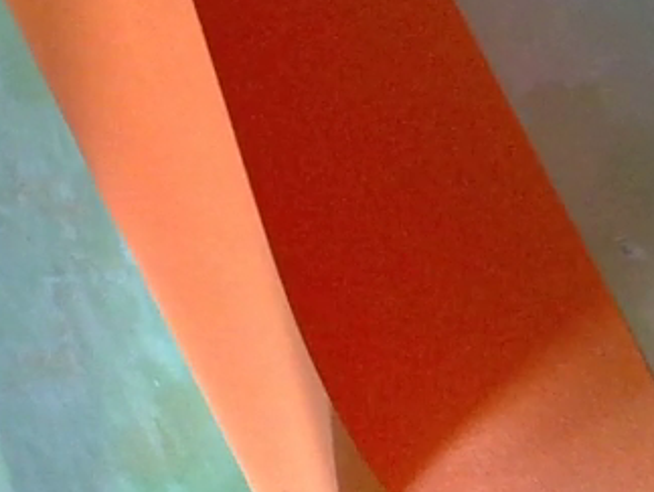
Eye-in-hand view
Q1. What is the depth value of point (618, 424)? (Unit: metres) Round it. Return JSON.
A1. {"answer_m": 0.09}

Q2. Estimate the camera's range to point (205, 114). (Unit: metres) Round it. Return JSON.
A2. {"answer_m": 0.13}

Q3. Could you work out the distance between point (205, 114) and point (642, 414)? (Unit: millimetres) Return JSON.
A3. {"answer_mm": 79}

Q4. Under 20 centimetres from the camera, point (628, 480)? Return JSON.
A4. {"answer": true}

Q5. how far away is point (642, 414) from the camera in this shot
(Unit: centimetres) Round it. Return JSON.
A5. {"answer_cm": 9}

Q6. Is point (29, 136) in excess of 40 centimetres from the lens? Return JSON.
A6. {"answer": false}

